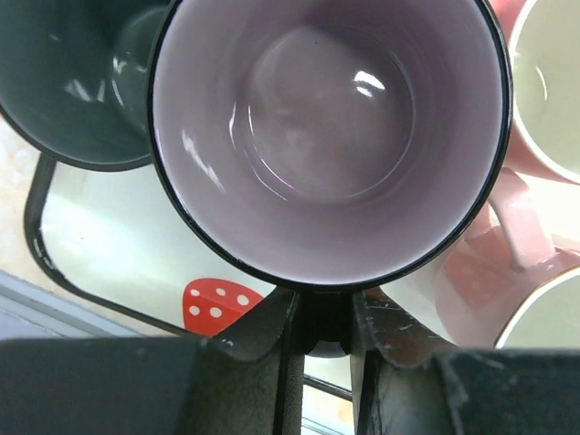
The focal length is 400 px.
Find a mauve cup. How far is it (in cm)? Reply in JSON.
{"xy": [329, 104], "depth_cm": 13.3}
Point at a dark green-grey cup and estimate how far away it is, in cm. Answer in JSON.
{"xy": [87, 123], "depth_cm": 18.3}
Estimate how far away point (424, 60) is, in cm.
11.7
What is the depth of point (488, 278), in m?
0.168
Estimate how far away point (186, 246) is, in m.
0.244
